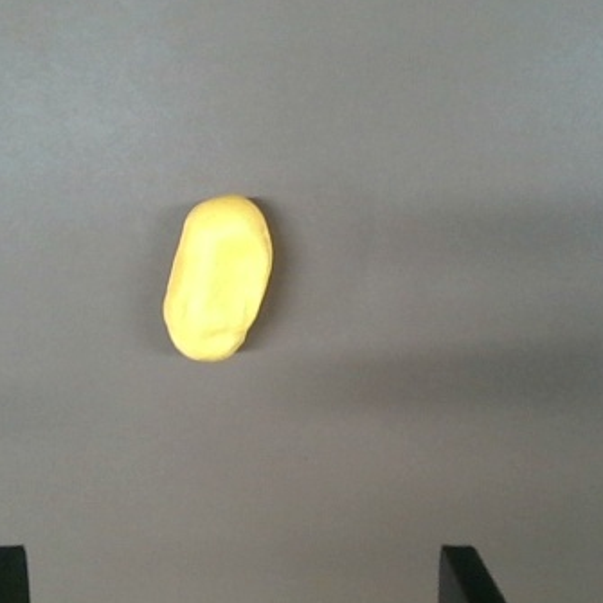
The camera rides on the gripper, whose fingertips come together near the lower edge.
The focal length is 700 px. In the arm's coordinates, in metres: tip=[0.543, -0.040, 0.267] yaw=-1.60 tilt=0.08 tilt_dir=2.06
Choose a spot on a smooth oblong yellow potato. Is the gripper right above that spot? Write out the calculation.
Smooth oblong yellow potato: at (224, 258)
Where the gripper would land: (293, 374)
Gap right in the image ≈ -0.032 m
Gap up in the image ≈ 0.073 m
Image right, in the arm's axes = (cos(yaw), sin(yaw)) = (cos(-1.60), sin(-1.60)) = (-0.029, -1.000)
Image up, in the arm's axes = (-sin(yaw), cos(yaw)) = (1.000, -0.029)
Move = gap right × image right + gap up × image up = -0.032 × (-0.029, -1.000) + 0.073 × (1.000, -0.029) = (0.074, 0.030) m
New position = tip + move = (0.543, -0.040) + (0.074, 0.030) = (0.617, -0.010) m
Length of the move = √(0.074² + 0.030²) = 0.080 m
Lined up (within 0.02 m)? 0.080 ≥ 0.02, so no
